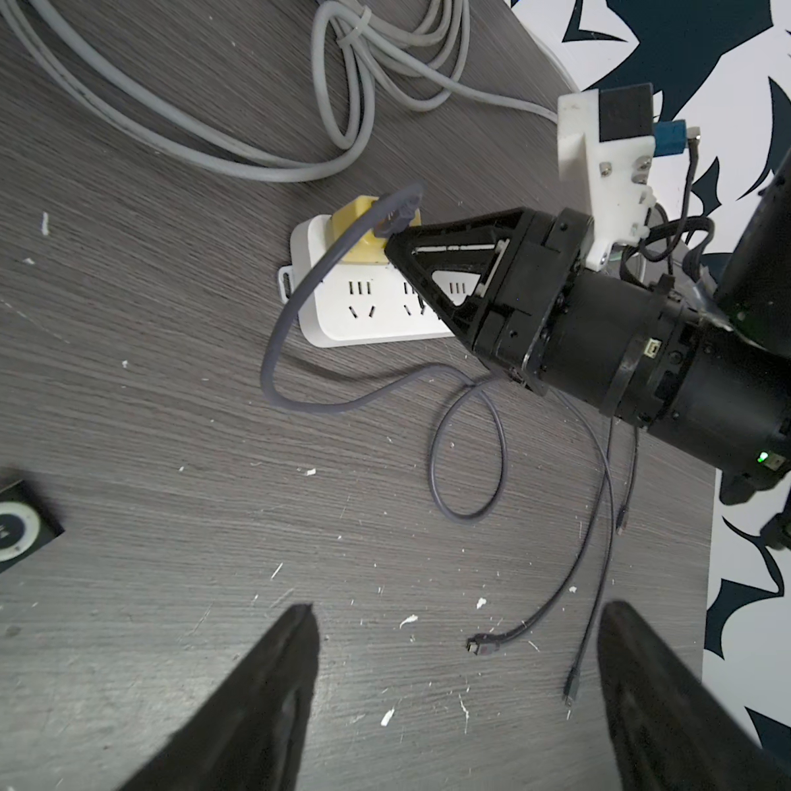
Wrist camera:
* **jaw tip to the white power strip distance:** 21.5 centimeters
